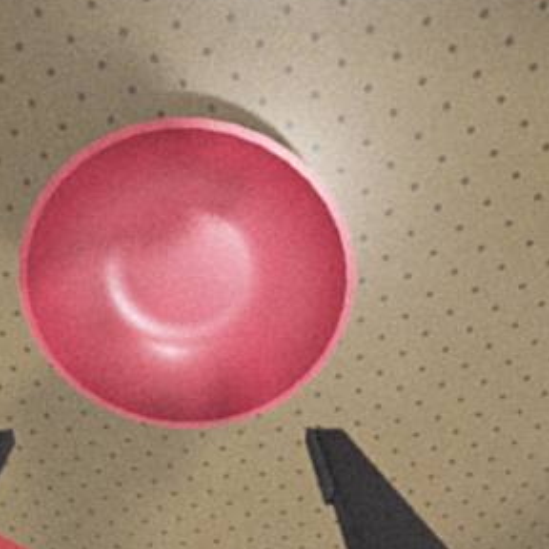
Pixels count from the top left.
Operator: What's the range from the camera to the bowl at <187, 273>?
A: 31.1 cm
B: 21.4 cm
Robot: B
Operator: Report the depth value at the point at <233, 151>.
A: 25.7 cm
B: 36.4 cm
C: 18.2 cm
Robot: C
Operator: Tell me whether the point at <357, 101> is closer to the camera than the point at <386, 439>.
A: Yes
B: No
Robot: A
